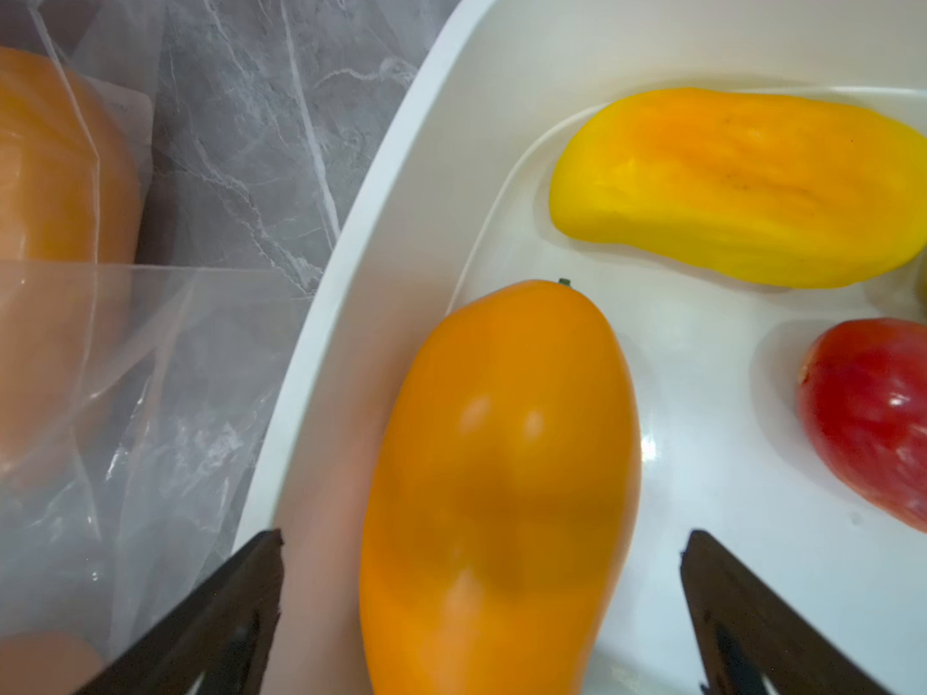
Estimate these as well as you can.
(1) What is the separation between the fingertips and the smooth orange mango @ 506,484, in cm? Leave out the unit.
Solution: 2.5
